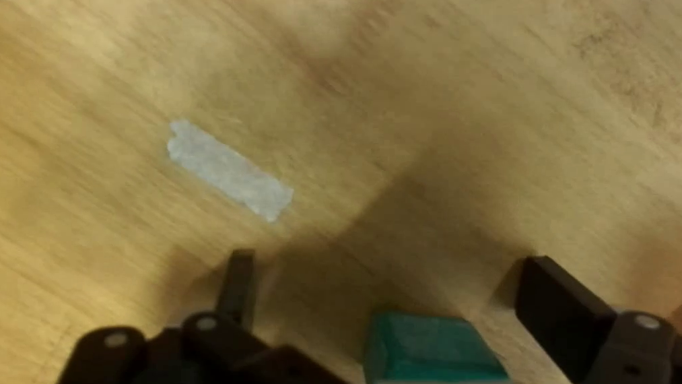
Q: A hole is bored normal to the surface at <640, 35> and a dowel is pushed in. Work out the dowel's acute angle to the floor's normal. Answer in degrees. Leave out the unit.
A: 0
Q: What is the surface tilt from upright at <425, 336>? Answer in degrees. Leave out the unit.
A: 3
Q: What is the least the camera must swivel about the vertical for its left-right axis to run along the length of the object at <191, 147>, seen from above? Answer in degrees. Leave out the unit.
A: 34
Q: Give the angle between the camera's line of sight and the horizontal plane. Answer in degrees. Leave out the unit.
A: 79
